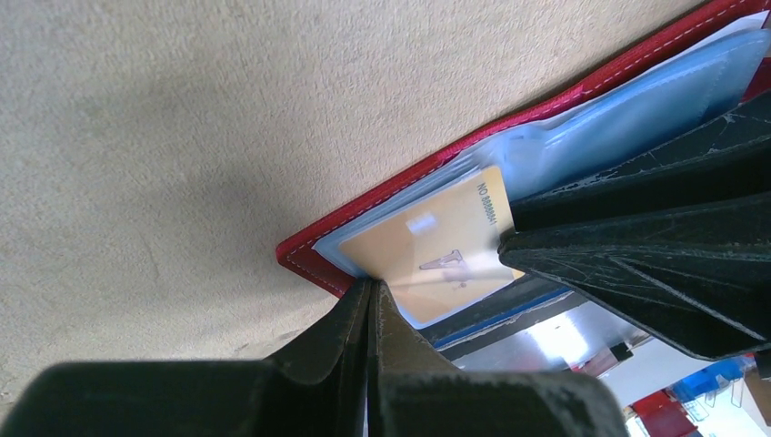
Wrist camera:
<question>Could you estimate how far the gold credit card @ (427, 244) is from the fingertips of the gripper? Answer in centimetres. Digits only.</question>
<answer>2.9</answer>
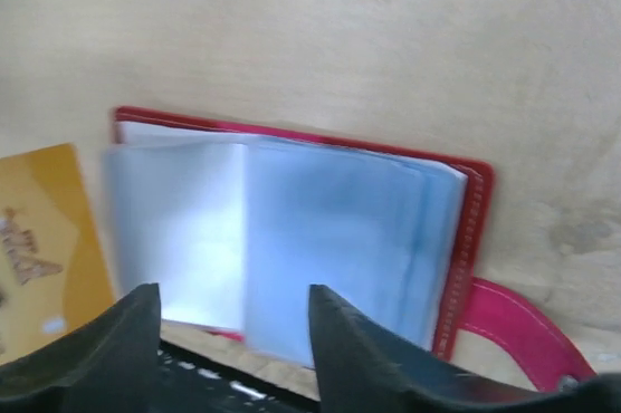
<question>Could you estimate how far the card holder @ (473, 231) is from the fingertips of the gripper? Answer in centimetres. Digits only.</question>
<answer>8.1</answer>
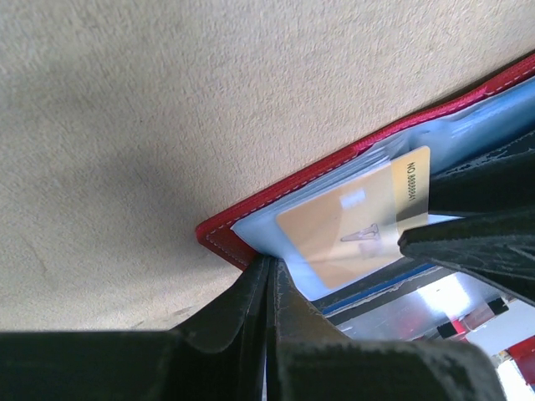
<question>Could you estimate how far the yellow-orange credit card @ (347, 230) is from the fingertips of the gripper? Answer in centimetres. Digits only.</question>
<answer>3.5</answer>
